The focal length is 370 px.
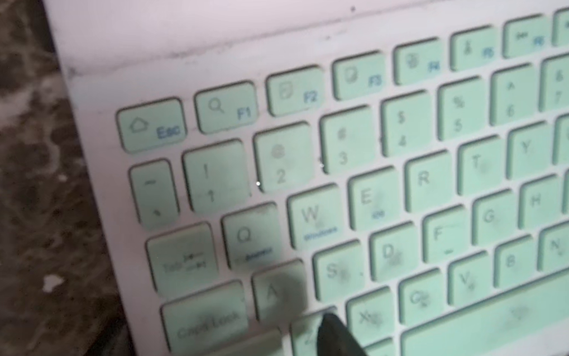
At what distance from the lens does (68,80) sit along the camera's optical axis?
0.226 feet

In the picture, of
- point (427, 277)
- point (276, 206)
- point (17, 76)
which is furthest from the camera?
point (427, 277)

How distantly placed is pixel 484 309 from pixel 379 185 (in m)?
0.052

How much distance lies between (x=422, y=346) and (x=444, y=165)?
0.049 m

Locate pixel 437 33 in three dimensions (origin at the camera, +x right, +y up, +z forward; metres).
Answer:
(0.036, 0.033, 0.095)

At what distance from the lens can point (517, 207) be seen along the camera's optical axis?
118 mm

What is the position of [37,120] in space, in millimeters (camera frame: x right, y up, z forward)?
(-53, 11, 72)

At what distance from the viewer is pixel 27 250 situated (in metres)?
0.081

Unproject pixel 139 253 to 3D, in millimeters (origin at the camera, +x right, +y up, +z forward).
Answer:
(-33, -16, 84)

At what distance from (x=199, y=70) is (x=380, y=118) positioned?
4.5 centimetres

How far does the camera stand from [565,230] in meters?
0.127

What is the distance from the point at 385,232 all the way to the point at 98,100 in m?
0.076

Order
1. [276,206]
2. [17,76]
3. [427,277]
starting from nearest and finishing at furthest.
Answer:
[17,76], [276,206], [427,277]

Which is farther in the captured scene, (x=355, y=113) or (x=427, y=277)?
(x=427, y=277)

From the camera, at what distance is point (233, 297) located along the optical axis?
9.5 centimetres

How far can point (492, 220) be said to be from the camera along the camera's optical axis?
11.6 centimetres

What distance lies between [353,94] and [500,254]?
6.4 centimetres

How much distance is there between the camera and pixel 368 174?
98 millimetres

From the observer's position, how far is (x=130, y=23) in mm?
70

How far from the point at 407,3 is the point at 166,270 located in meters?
0.081

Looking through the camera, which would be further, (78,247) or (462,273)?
(462,273)

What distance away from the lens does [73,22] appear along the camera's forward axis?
0.066 meters

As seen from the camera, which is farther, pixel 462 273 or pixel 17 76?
pixel 462 273
